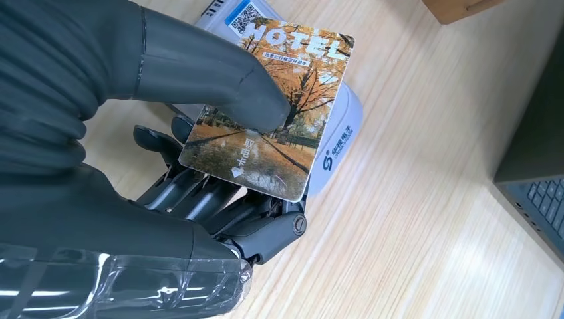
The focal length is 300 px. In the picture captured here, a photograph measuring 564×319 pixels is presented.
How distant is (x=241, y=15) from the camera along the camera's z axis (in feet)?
0.726

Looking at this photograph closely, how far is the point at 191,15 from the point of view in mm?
231

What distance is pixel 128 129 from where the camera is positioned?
21.3 cm

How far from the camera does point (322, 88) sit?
0.457ft

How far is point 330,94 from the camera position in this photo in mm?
138

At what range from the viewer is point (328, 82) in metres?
0.140

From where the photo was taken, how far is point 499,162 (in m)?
0.339

